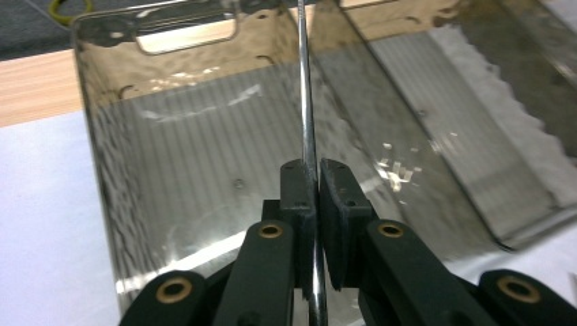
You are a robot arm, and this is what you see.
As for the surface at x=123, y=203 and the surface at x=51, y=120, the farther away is the surface at x=51, y=120.
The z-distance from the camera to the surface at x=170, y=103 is 26.8 cm.
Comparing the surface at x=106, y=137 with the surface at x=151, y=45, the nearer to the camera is the surface at x=106, y=137.
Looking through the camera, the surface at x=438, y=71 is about 32.5 cm away.
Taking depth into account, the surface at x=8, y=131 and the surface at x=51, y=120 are 3.1 cm apart.
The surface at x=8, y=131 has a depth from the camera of 24.0 cm.
